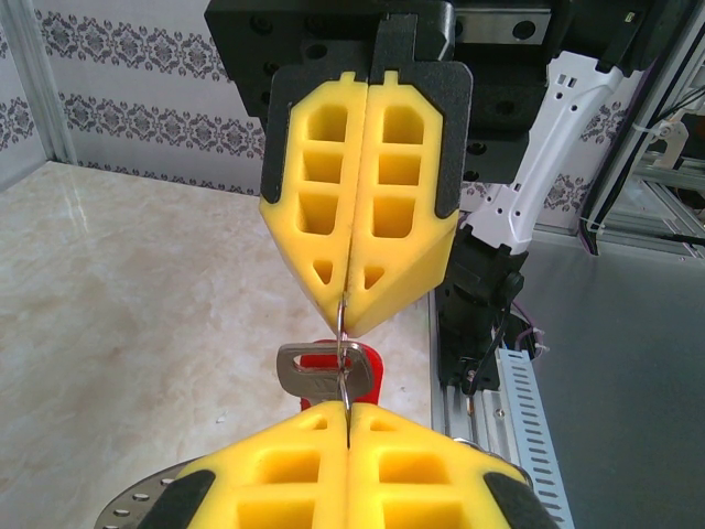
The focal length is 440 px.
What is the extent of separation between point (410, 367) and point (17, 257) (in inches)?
21.59

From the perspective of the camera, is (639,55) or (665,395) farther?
(665,395)

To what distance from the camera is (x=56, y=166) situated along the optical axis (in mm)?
787

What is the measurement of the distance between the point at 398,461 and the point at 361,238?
0.052 meters

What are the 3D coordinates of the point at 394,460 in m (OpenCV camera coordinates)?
(0.008, 0.032, 0.073)

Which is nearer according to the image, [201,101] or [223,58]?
[223,58]

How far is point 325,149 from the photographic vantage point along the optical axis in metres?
0.110

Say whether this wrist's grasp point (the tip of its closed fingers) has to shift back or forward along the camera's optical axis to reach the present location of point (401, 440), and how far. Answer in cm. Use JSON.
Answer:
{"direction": "back", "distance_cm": 1.9}

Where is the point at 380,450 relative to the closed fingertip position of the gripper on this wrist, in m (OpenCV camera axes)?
(0.005, -0.004, -0.022)

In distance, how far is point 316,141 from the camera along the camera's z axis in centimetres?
11.1

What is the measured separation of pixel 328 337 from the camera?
53.9 cm

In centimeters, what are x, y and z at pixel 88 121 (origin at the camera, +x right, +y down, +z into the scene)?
(-49.1, -28.0, 82.2)

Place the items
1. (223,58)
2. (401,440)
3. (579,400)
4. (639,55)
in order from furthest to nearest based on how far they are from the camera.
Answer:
(579,400) > (639,55) > (223,58) > (401,440)

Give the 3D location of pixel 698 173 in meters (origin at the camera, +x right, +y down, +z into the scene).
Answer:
(0.878, -0.235, 1.063)

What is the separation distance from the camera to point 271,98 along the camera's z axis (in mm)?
115

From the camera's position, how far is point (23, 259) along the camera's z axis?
1.918 feet

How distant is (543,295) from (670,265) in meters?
0.302

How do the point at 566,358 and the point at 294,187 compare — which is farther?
the point at 566,358

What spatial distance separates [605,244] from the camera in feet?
2.586

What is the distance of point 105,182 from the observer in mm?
764

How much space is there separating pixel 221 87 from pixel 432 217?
748mm

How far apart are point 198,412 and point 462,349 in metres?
0.310

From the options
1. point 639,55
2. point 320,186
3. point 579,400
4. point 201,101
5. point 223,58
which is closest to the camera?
point 320,186

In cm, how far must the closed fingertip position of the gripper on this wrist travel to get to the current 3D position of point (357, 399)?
2.4

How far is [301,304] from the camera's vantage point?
1.899 feet

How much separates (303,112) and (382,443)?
3.24 inches

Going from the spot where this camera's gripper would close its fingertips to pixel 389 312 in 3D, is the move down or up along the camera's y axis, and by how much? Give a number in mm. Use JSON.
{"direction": "up", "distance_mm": 22}
